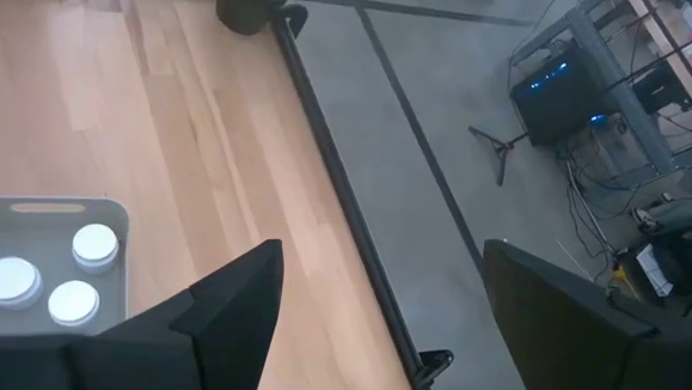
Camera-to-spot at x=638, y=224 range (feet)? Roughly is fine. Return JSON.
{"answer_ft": 10}
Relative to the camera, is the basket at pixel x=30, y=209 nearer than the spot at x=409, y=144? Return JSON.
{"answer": true}
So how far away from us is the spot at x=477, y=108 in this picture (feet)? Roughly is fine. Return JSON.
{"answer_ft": 8}
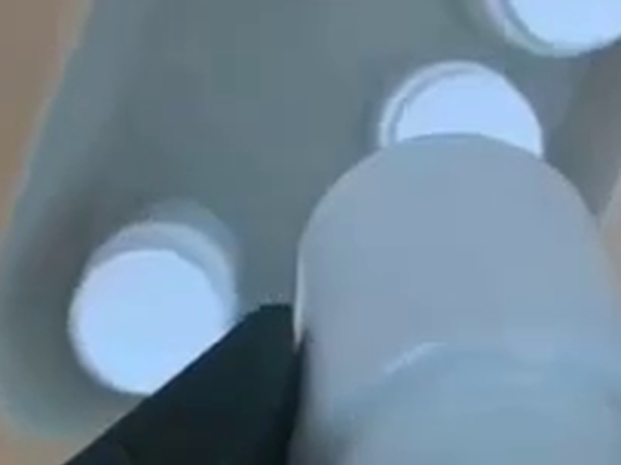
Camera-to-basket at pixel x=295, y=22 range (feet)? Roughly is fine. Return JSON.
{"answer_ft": 1}
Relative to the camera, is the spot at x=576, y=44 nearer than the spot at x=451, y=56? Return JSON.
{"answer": true}
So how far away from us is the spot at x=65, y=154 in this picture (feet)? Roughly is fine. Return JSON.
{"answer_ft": 1}
